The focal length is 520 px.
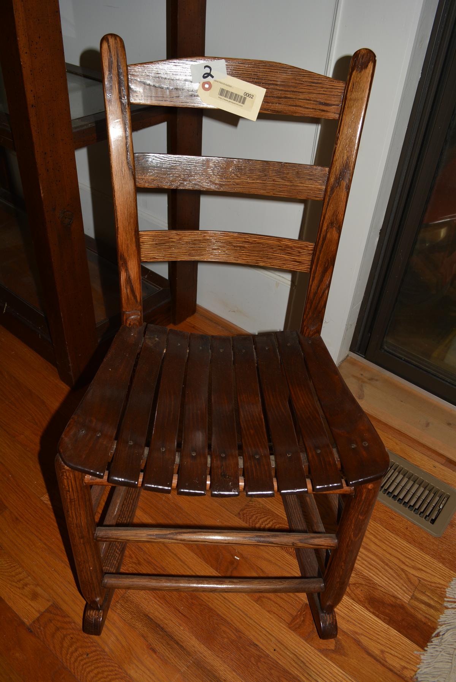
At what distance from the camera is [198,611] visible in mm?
1058

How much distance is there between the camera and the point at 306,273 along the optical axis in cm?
147

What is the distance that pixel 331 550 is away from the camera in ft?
3.10

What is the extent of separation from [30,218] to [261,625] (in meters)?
1.01

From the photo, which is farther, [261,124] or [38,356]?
[38,356]

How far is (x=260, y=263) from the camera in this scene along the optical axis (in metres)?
1.08

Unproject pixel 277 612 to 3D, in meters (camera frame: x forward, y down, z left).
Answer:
(1.07, 0.55, -0.10)

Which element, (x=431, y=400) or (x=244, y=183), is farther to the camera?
(x=431, y=400)

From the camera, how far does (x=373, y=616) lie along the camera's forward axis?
1.08 m

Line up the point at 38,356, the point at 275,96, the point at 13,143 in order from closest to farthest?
1. the point at 275,96
2. the point at 13,143
3. the point at 38,356

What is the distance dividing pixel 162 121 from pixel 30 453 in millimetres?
918

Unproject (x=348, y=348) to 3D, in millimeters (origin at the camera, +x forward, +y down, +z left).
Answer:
(1622, 25, -374)

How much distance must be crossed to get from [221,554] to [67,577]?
327 mm

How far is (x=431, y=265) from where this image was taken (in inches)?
54.6

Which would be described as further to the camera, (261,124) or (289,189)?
(261,124)

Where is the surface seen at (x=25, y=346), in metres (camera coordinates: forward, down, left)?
(1.61, 0.02, 0.62)

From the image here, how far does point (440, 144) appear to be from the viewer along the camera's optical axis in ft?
3.97

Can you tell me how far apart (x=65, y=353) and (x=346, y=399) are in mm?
812

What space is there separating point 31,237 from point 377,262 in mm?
908

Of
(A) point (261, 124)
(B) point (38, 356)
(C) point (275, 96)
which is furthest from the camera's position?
(B) point (38, 356)

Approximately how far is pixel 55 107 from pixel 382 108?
0.69 meters

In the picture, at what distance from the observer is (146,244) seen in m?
1.03

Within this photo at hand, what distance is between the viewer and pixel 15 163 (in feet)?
4.95
